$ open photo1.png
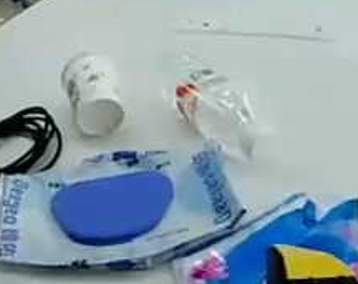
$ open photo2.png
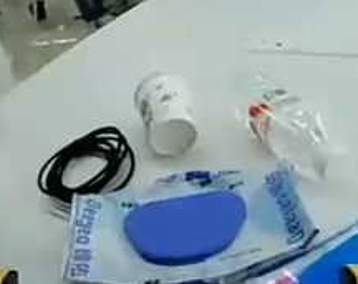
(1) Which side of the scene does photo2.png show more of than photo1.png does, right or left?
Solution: Left.
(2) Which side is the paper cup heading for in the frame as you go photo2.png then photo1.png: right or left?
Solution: Left.
